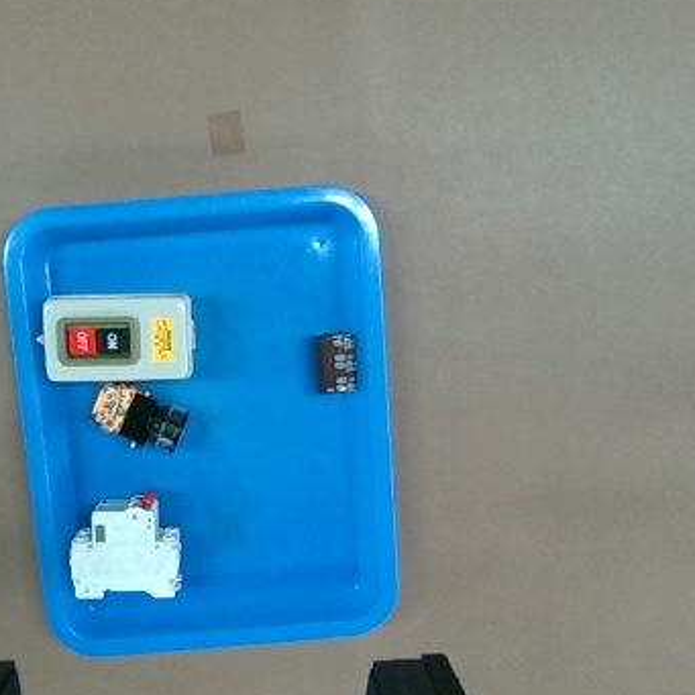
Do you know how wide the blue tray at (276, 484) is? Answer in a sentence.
For the blue tray at (276, 484), the width is 26.4 cm.
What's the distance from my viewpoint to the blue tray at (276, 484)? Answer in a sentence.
The camera sees the blue tray at (276, 484) at a depth of 61.0 cm.
